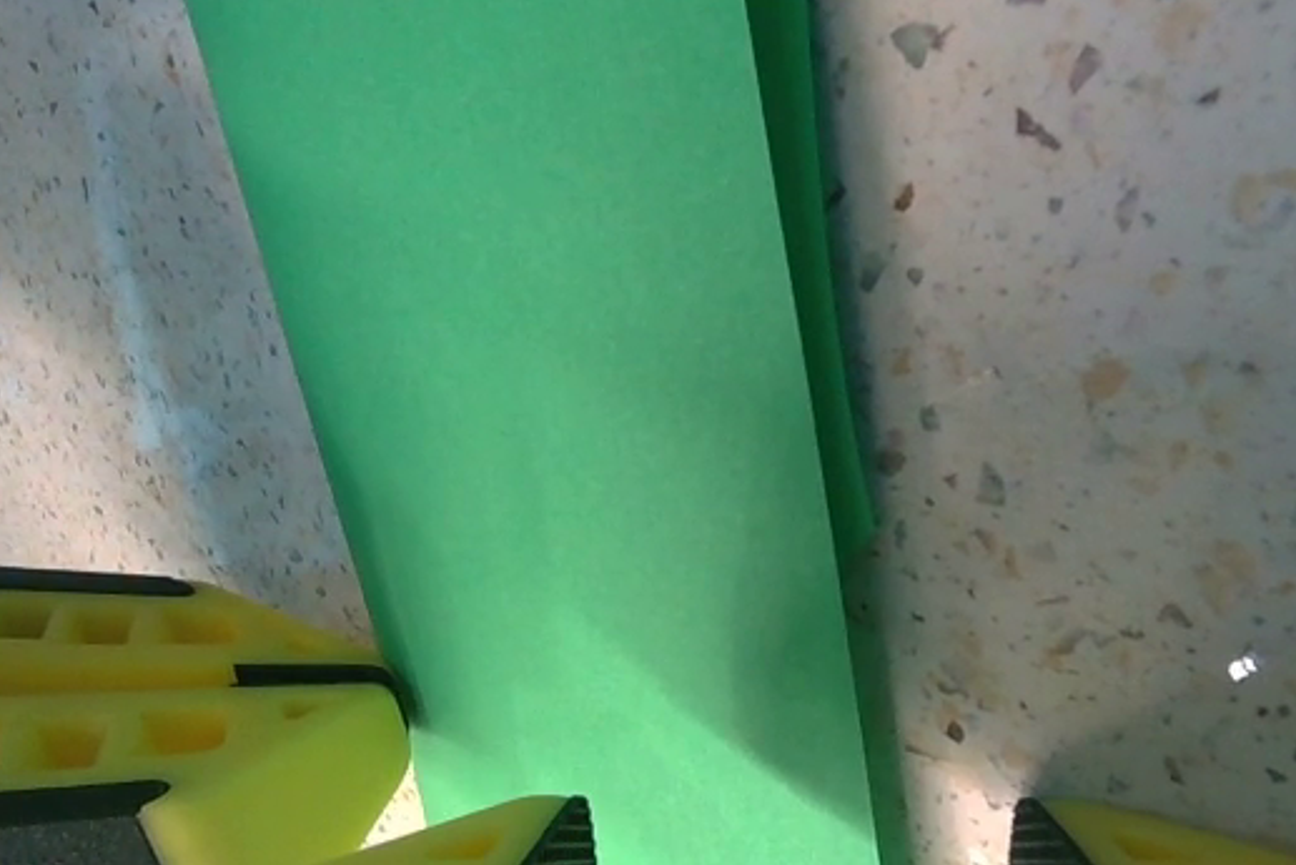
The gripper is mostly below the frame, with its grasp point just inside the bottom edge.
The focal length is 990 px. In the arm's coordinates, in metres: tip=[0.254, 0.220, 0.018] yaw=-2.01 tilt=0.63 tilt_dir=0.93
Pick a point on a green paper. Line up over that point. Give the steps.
Green paper: pixel (487, 73)
Going straight down, the gripper lands at: (852, 795)
Gap right in the picture ≈ -0.045 m
Gap up in the picture ≈ 0.070 m
Picture right, in the arm's axes = (cos(yaw), sin(yaw)) = (cos(-2.01), sin(-2.01)) = (-0.425, -0.905)
Picture up, in the arm's axes = (-sin(yaw), cos(yaw)) = (0.905, -0.425)
Move = gap right × picture right + gap up × picture up = -0.045 × (-0.425, -0.905) + 0.070 × (0.905, -0.425) = (0.082, 0.011) m
Target = tip + move = (0.254, 0.220) + (0.082, 0.011) = (0.336, 0.231) m
Distance to move = √(0.082² + 0.011²) = 0.083 m
Already lined up (within 0.02 m)? 0.083 ≥ 0.02, so no
